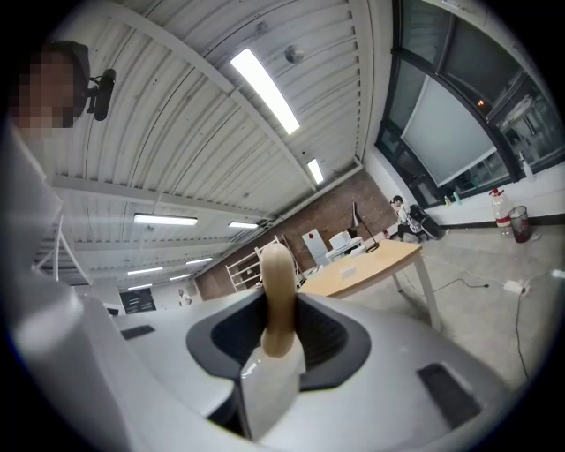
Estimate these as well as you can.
Guess how far the point at (189, 278) is from the lens. Answer in m. Roughly is fine. Digits only.
5.7
Guess how far the point at (235, 154) is from the lens. Answer in m. Roughly is fine. Digits only.
2.0
Guess how far the point at (173, 244) is from the lens. Answer in m. Roughly is fine. Digits only.
3.4
Guess how far the point at (196, 137) is from the lens. Answer in m. Roughly is fine. Digits only.
1.4
Guess how far the point at (386, 251) is from the lens. Answer in m. Roughly is fine. Digits only.
0.9
Guess how far the point at (257, 151) is from the lens. Answer in m. Roughly is fine. Digits only.
2.2
